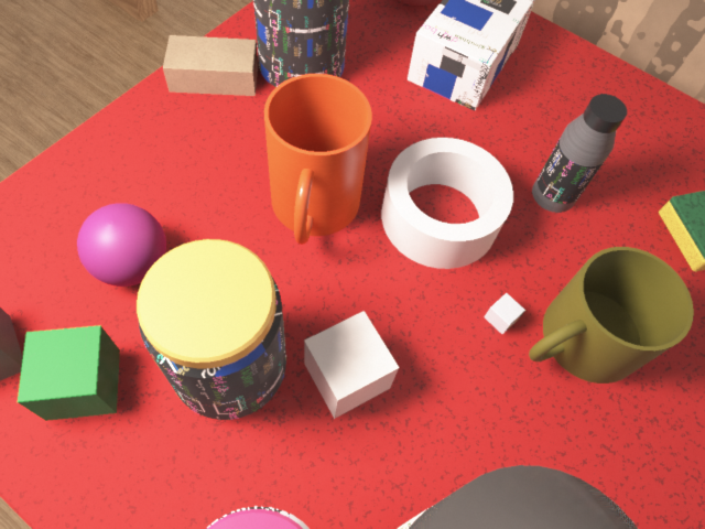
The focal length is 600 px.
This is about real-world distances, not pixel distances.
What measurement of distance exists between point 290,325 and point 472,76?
0.304m

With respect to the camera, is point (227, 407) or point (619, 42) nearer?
point (227, 407)

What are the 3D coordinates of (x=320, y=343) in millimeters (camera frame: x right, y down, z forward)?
(-24, 57, 432)

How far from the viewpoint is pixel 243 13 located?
66.5cm

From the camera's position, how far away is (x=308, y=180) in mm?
442

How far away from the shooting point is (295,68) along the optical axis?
0.576 m

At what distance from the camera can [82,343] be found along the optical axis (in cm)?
41.9

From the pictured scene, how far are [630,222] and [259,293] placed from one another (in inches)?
15.10

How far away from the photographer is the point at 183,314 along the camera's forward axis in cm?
35.4

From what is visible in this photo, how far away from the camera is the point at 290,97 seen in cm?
48.1

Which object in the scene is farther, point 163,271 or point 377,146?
point 377,146

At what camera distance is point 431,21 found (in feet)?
1.930

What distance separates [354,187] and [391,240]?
68 mm

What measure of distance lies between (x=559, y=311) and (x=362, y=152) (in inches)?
7.86

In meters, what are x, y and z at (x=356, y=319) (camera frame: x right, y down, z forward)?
(0.003, 0.041, 0.444)

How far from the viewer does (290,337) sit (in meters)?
0.486

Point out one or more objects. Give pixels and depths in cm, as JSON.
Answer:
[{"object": "block", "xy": [505, 313], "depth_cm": 48.7}, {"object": "ball", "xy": [120, 244], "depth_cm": 44.6}]

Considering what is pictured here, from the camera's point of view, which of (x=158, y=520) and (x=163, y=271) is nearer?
(x=163, y=271)
